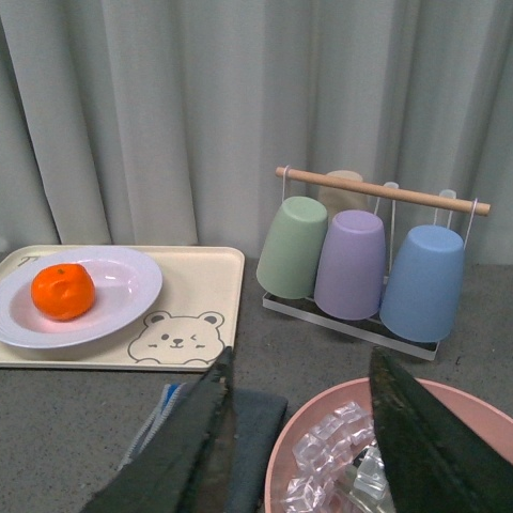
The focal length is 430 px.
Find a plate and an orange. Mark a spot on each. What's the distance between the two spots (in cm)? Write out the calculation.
Plate: at (125, 275), depth ≈ 62.9 cm
Orange: at (63, 291), depth ≈ 53.1 cm
Difference in the image plane ≈ 5.1 cm
Depth difference = 62.9 − 53.1 = 9.8 cm
Distance = √(difference in the image plane² + depth difference²) = √(5.1² + 9.8²) = 11.0 cm
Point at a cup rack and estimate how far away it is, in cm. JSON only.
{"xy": [370, 330], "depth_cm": 52.2}
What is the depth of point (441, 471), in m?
0.067
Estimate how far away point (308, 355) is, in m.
0.509
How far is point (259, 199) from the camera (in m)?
0.649
